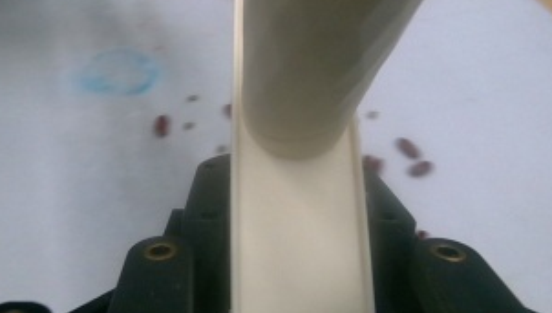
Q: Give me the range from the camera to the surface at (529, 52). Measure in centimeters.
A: From the viewpoint of this photo, the surface at (529, 52) is 35 cm away.
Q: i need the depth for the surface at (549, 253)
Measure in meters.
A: The surface at (549, 253) lies at roughly 0.24 m from the camera.
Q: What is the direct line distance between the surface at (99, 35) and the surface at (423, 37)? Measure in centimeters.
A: A straight line from the surface at (99, 35) to the surface at (423, 37) would be 26 cm long.
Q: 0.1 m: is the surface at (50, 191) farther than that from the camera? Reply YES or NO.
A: YES.
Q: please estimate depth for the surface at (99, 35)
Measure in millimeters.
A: The distance from the camera to the surface at (99, 35) is 292 mm.
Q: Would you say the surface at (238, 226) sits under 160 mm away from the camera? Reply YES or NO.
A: YES.
